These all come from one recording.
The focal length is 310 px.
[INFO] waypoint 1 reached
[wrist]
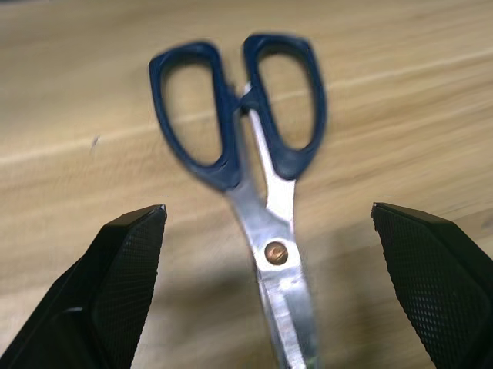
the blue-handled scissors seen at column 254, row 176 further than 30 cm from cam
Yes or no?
No.
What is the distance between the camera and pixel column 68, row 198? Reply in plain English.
Pixel column 68, row 198 has a depth from the camera of 13.8 cm.
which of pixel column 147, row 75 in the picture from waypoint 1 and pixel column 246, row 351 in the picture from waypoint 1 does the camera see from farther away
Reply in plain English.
When pixel column 147, row 75 in the picture from waypoint 1 and pixel column 246, row 351 in the picture from waypoint 1 are compared by camera distance, the farther is pixel column 147, row 75 in the picture from waypoint 1.
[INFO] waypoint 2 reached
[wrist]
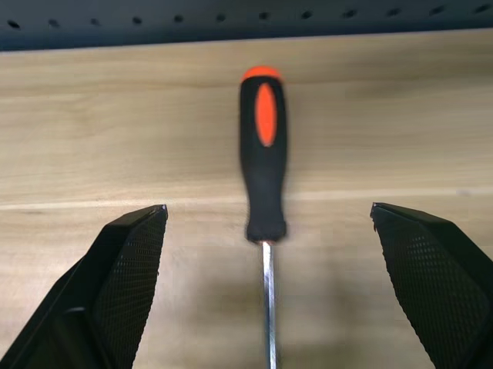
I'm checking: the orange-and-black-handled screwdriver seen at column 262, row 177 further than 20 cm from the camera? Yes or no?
No.
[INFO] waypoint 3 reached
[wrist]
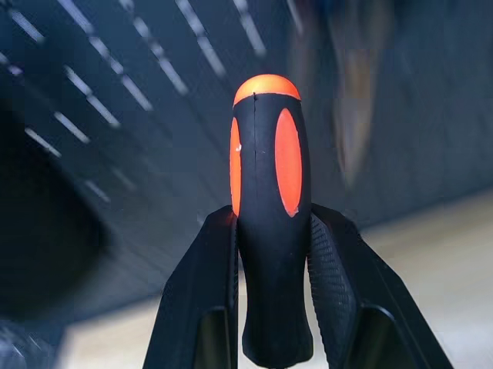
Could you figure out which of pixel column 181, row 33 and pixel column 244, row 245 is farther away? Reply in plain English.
Comparing pixel column 181, row 33 with pixel column 244, row 245, the object at greater depth is pixel column 181, row 33.
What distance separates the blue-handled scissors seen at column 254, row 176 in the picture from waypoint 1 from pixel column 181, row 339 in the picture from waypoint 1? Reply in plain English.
The actual distance between the blue-handled scissors seen at column 254, row 176 in the picture from waypoint 1 and pixel column 181, row 339 in the picture from waypoint 1 is close to 7.5 cm.
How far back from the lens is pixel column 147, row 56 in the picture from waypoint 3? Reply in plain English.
The distance between the camera and pixel column 147, row 56 in the picture from waypoint 3 comes out to 15.7 cm.
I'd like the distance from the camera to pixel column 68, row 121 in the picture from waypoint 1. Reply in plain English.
The distance from the camera to pixel column 68, row 121 in the picture from waypoint 1 is 15.1 cm.
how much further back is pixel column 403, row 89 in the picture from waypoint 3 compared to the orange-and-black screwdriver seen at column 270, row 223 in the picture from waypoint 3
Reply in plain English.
Pixel column 403, row 89 in the picture from waypoint 3 sits deeper in the scene than the orange-and-black screwdriver seen at column 270, row 223 in the picture from waypoint 3, by 9.8 cm.
